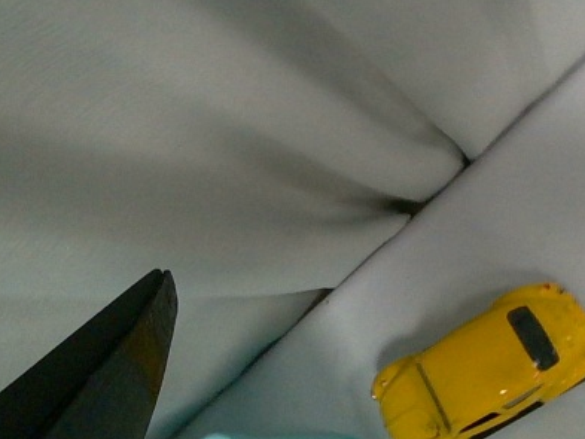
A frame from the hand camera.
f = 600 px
How far ahead of the fingertips is the toy near (490, 374), measured along the gripper's pointing direction? (in m) No need to be exact. Leave out the unit.

0.08

State the up/down offset of the toy near (490, 374) from the gripper's pointing line in the gripper's frame. (in m) No need to be exact.

down by 0.13

Could you work out how far sideways the hand must move to line up with the toy near (490, 374)? (in m) No need to be exact.

right by 0.05

